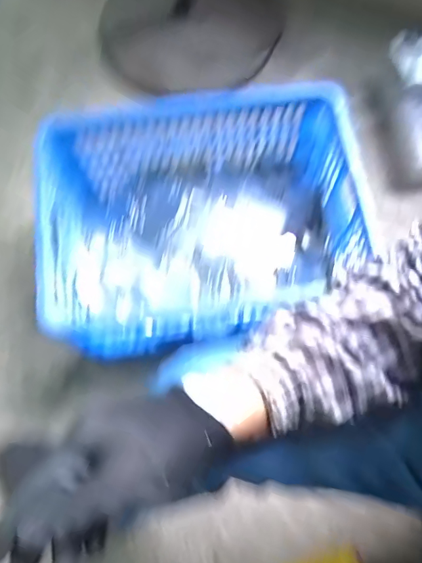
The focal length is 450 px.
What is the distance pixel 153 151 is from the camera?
2.586ft

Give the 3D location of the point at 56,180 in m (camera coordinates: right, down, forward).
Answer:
(-0.239, -0.154, 0.706)

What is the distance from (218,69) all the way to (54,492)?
107.3 centimetres

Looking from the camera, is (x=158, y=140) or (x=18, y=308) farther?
(x=18, y=308)

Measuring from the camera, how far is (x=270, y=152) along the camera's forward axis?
84.8 cm

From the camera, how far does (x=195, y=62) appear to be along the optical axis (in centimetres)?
112.0

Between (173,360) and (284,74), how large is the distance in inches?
31.50

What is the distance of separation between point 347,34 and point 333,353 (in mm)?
926

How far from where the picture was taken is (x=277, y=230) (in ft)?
2.791

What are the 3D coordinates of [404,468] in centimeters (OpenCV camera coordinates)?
(17.0, 16.4, 38.7)

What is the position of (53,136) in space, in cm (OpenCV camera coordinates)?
(-23.4, -21.4, 68.4)

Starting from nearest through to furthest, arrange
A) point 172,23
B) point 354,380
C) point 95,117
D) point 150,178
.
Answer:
1. point 354,380
2. point 95,117
3. point 150,178
4. point 172,23

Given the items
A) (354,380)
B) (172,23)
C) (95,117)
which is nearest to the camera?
(354,380)

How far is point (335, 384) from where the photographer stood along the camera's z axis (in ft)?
1.073

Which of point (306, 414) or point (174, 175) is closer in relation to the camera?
point (306, 414)

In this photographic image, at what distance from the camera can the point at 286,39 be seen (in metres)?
1.062

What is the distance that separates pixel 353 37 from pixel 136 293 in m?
0.746

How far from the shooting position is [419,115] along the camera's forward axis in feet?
2.928

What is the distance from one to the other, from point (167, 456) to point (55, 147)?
0.559 m

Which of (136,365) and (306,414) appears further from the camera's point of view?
(136,365)

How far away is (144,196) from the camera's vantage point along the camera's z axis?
0.828 meters

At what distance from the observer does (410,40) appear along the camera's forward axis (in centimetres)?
87.5

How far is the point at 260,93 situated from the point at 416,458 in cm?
56.4
